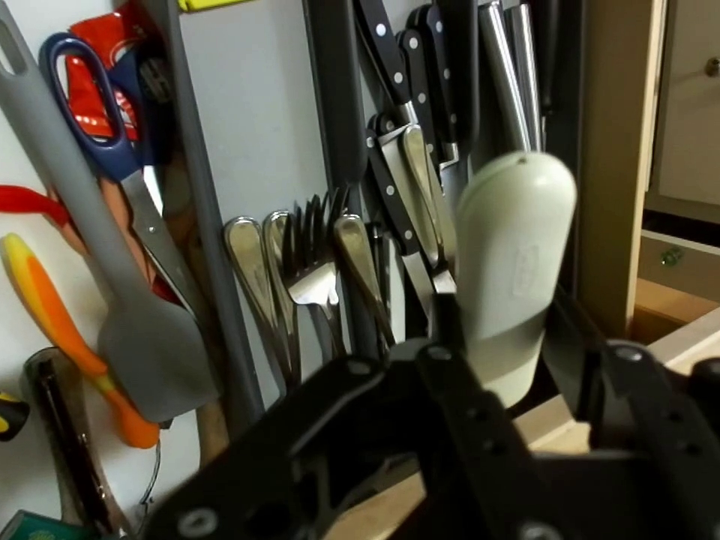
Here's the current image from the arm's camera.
nearest to cam (the surface at (x=409, y=451)|the grey spatula at (x=156, y=360)): The surface at (x=409, y=451)
farthest of the surface at (x=69, y=130) and the surface at (x=287, y=314): The surface at (x=287, y=314)
the surface at (x=263, y=504) depth: 8.5 centimetres
the surface at (x=329, y=71) distance to camera: 37.3 centimetres
the surface at (x=329, y=71) to the grey spatula at (x=156, y=360) straight line: 22.3 centimetres
dist the surface at (x=409, y=451) to the surface at (x=80, y=346): 29.3 centimetres
estimated depth of the surface at (x=80, y=346): 35.2 centimetres
